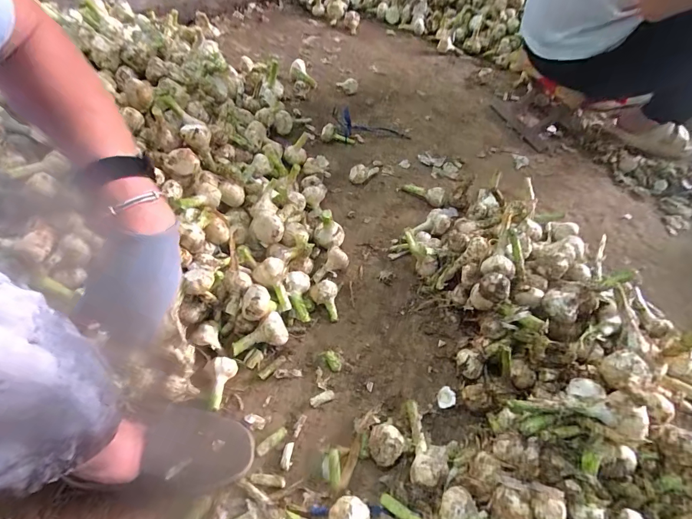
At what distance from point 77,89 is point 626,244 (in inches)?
42.52

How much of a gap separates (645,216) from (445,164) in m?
0.542

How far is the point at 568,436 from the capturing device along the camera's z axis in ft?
1.538

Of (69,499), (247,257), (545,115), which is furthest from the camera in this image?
(545,115)

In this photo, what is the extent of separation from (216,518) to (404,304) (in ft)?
1.526

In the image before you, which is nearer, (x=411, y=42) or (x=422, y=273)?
(x=422, y=273)

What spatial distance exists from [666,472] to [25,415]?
25.73 inches

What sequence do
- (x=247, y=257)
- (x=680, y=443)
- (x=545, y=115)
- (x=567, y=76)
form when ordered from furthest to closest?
(x=545, y=115), (x=567, y=76), (x=247, y=257), (x=680, y=443)

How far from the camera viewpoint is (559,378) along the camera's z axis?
559mm

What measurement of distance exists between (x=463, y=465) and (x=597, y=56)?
3.312 feet

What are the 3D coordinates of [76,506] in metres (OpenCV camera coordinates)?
(-0.366, 0.336, 0.488)

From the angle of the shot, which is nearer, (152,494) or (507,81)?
(152,494)

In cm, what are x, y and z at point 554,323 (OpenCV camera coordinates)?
(36.6, 11.2, 63.2)

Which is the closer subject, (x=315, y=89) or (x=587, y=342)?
(x=587, y=342)

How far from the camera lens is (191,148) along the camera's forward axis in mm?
686

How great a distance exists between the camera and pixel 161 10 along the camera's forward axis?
114.1 centimetres

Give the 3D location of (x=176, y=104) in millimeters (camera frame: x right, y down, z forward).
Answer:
(-332, -303, 704)

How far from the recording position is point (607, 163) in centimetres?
107.6

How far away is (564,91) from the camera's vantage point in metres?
1.079

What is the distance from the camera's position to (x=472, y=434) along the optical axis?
0.581m

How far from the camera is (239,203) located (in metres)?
0.746

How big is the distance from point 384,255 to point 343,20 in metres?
1.041

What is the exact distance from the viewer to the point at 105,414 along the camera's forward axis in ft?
0.990
